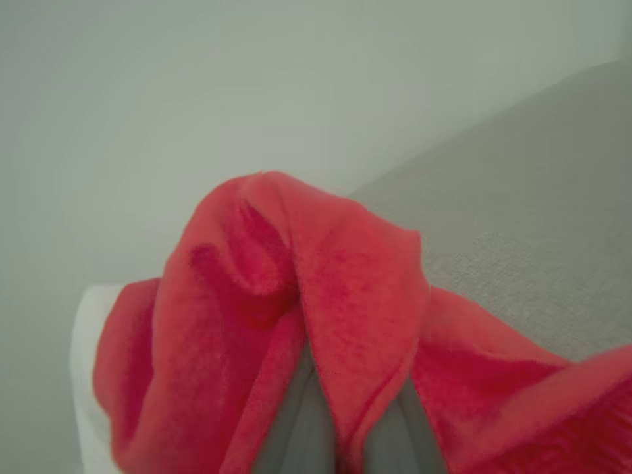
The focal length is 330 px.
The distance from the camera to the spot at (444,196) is 0.28 m.
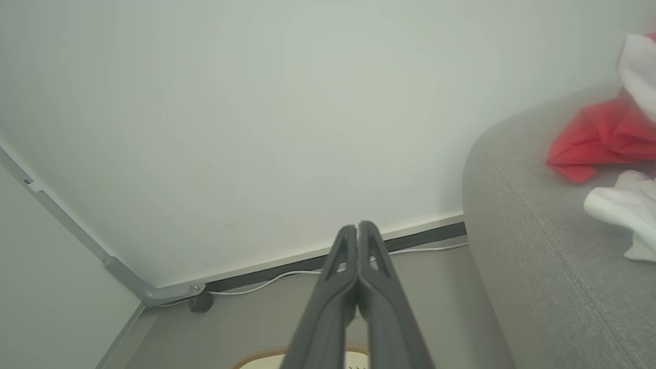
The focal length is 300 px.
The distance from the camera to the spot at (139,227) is 0.81 m.
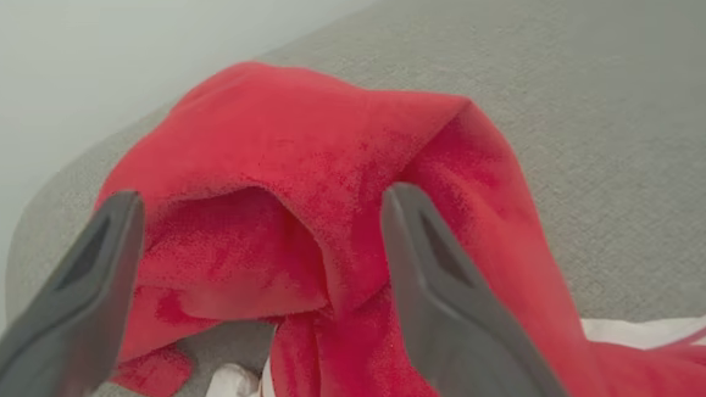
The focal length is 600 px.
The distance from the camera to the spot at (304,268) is 0.16 m.
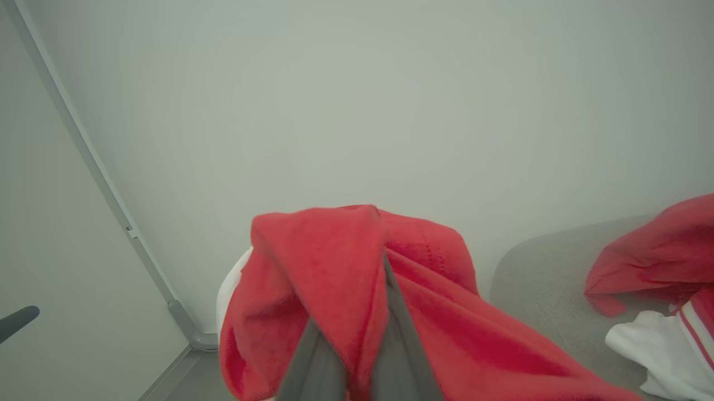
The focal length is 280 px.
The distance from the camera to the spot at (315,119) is 0.60 m.
